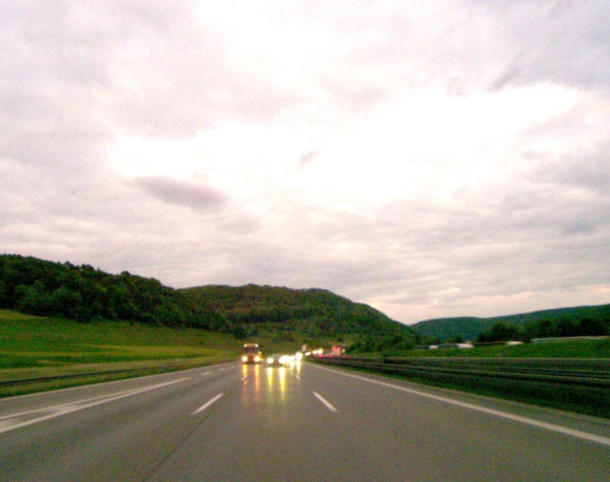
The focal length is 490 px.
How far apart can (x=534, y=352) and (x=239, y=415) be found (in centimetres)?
4967

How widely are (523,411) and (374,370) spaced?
69.8ft

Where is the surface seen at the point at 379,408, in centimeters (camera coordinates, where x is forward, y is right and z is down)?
(1350, 214, 479)

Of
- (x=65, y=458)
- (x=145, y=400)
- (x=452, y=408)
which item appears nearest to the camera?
(x=65, y=458)

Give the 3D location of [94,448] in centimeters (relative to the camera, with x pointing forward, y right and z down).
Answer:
(811, -385, 371)

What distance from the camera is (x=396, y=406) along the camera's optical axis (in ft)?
46.1

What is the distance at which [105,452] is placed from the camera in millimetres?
7834

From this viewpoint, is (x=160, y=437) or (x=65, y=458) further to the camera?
(x=160, y=437)

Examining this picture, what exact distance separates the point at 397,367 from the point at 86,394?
16385mm

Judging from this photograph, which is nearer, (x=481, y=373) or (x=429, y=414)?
(x=429, y=414)

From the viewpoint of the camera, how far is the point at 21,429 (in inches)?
415

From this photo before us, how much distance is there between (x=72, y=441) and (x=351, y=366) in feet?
118

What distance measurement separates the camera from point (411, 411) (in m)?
12.8

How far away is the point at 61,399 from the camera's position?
18.6 m

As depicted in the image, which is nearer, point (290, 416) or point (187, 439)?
point (187, 439)

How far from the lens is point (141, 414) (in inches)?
511

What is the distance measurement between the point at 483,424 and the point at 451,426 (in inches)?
30.0

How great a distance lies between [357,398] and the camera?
1674 centimetres

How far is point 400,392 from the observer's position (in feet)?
62.2

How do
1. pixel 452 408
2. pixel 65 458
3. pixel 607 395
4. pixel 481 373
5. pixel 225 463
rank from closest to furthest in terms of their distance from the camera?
pixel 225 463, pixel 65 458, pixel 607 395, pixel 452 408, pixel 481 373

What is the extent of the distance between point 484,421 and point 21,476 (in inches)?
373

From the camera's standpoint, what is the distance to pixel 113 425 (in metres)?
10.9

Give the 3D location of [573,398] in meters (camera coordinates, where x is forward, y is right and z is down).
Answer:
(12.29, 6.75, 4.00)
